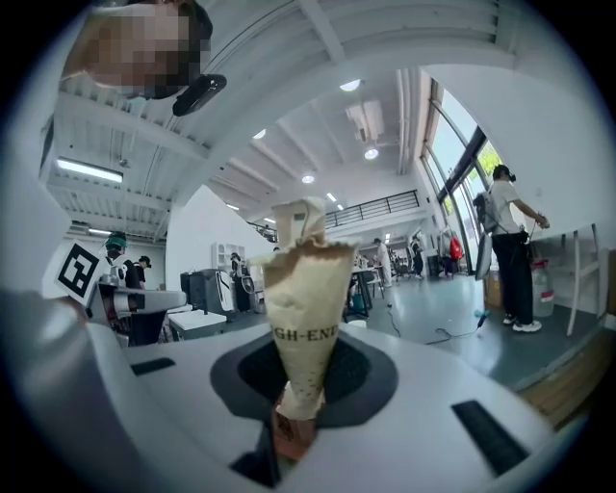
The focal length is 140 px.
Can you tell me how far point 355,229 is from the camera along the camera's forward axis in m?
6.467

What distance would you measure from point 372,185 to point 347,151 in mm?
1991

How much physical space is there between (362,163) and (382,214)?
292.9 cm

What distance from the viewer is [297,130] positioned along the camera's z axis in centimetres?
484.8

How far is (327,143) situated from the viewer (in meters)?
5.634

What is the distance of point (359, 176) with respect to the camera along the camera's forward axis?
670.6 cm

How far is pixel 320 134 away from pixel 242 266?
19.124 ft

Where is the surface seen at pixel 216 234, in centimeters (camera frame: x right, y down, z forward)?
(-278.8, -36.7, 383.3)

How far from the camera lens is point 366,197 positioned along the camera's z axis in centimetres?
654.7

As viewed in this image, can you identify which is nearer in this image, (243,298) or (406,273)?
(243,298)

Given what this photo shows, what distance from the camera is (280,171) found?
7000 mm

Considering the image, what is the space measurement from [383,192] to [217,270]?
707.4 centimetres

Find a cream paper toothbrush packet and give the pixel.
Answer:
(306, 309)

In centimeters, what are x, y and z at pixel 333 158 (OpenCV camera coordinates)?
(112.7, -438.1, 649.0)

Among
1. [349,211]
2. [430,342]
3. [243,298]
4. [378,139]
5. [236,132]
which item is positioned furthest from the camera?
[349,211]

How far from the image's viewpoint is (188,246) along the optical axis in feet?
9.777

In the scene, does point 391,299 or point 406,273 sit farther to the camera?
point 406,273

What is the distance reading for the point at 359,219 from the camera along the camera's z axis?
6.645 metres
